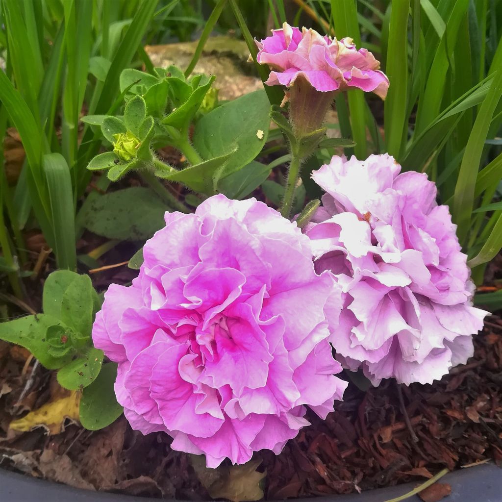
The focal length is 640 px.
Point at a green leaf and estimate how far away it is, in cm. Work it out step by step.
Location: (234, 130)
Edges: (203, 158), (267, 100)
Size in pixels = √((267 − 203)² + (158 − 100)²) = 86 px
Physical size ≈ 2.9 cm
Depth = focal length × physical size / size in pixels = 640 × 2.9 / 86 = 21.6 cm
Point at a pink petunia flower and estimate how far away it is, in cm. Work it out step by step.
Location: (223, 332)
Edges: (211, 466), (237, 201)
Size in pixels = √((237 − 211)² + (466 − 201)²) = 266 px
Physical size ≈ 7.0 cm
Depth = focal length × physical size / size in pixels = 640 × 7.0 / 266 = 16.8 cm
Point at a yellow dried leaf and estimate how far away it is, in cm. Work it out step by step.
Location: (51, 414)
Edges: (14, 430), (80, 401)
Size in pixels = √((80 − 14)² + (430 − 401)²) = 72 px
Physical size ≈ 2.4 cm
Depth = focal length × physical size / size in pixels = 640 × 2.4 / 72 = 21.3 cm
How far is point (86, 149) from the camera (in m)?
0.24
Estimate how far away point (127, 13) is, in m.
0.29
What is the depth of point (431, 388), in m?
0.23
